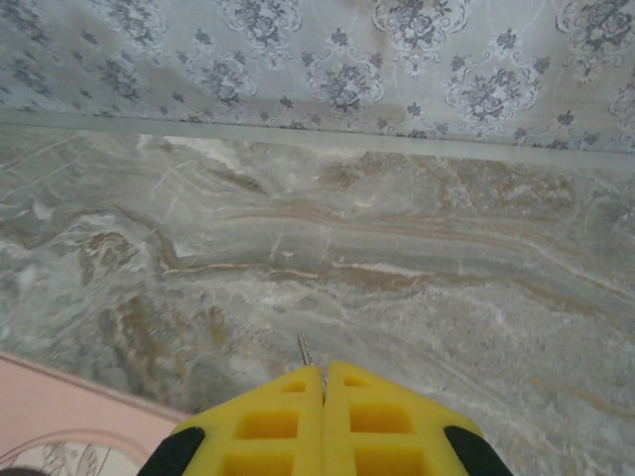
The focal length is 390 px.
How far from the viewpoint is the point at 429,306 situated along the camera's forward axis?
10.16 inches

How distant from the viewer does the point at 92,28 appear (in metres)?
0.34

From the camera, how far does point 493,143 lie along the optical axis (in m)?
0.34

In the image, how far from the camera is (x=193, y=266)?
0.30 metres

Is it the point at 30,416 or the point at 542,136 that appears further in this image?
the point at 542,136

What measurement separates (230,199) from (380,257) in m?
0.14

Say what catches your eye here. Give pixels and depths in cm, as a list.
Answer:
- marble table (397,249): 28.3 cm
- key (303,349): 25.5 cm

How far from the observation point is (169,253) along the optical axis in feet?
1.03

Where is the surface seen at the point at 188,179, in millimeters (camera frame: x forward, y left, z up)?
(351, 119, 52)

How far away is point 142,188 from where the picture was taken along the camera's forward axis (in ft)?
1.16

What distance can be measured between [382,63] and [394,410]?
285 mm

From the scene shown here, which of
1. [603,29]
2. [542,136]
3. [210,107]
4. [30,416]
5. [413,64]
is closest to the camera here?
[30,416]

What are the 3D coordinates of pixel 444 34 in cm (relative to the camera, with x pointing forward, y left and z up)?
(26.7, -8.7, 14.2)

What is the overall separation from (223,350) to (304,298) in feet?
0.21

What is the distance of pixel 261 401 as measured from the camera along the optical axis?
7.4 centimetres

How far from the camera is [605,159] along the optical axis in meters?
0.30

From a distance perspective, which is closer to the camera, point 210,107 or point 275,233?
point 275,233

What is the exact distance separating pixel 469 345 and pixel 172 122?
36.3 cm
